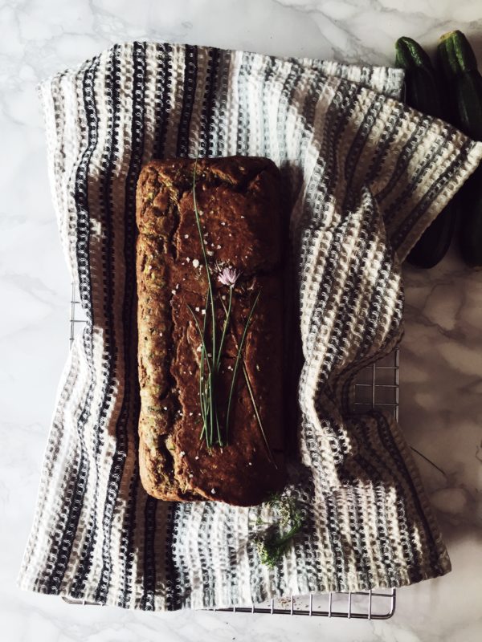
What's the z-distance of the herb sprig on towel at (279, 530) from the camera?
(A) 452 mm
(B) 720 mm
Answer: (B) 720 mm
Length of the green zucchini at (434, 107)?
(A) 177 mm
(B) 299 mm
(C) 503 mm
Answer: (A) 177 mm
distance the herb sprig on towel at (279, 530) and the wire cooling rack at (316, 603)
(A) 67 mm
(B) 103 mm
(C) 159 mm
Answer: (B) 103 mm
